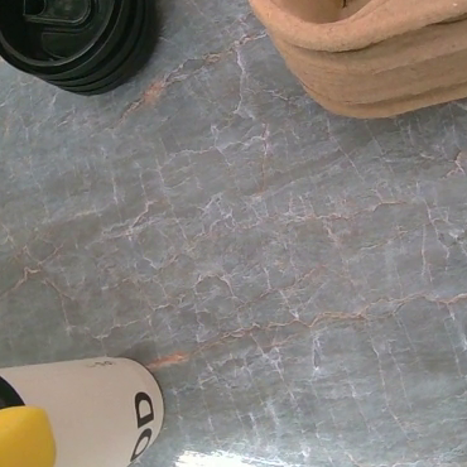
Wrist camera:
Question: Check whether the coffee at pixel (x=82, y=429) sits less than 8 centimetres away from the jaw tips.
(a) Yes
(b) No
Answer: b

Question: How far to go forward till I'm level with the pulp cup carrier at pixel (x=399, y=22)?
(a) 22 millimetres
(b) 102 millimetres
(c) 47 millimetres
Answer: b

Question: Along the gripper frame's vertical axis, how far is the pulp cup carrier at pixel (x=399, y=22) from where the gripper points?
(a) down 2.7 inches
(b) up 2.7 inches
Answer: b

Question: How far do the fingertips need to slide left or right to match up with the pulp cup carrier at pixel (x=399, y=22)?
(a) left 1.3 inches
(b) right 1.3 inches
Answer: b

